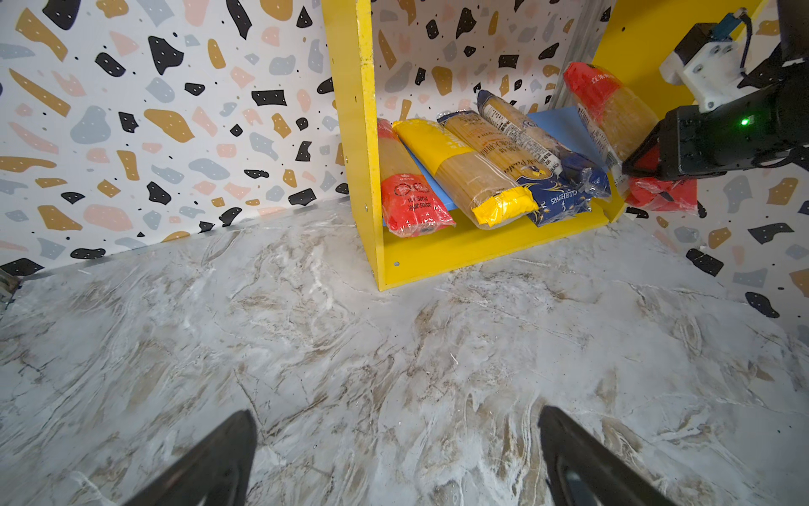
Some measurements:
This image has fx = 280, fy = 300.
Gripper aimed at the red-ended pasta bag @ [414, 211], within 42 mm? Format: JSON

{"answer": true}

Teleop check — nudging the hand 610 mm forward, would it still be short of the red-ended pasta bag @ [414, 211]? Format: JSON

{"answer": false}

